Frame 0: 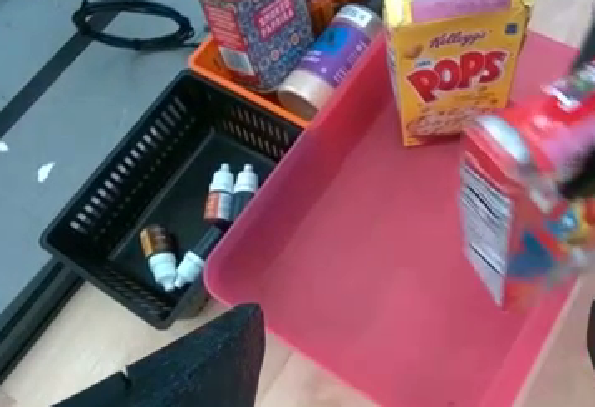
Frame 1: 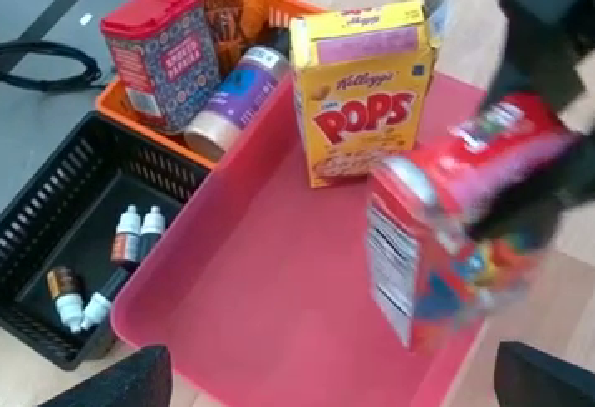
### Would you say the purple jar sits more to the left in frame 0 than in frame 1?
no

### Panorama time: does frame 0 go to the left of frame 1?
yes

